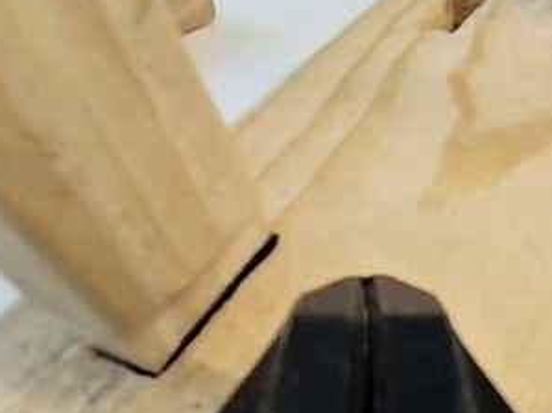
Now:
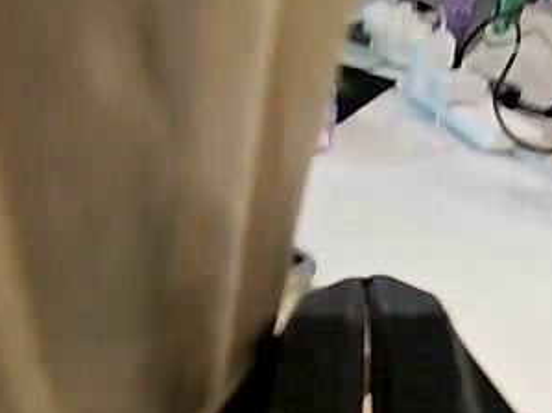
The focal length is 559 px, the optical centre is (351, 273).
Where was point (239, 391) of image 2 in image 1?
on the gripper
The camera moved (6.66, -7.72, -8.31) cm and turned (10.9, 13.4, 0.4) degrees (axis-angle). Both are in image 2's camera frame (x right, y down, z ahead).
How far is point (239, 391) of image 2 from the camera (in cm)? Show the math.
Match in image 1: it moves with the camera, so can't triangulate
Estimated depth ≈ 6.9 cm
